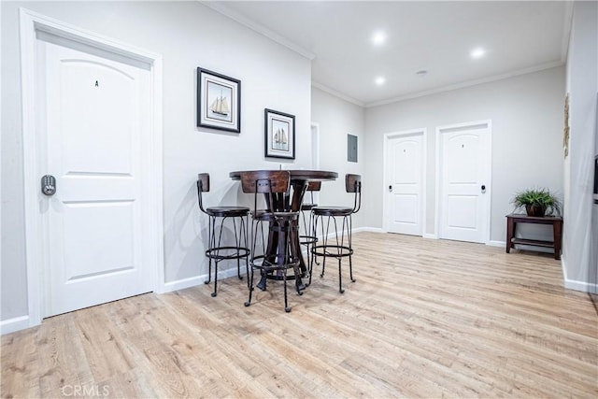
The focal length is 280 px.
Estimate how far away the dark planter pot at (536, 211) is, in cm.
388.5
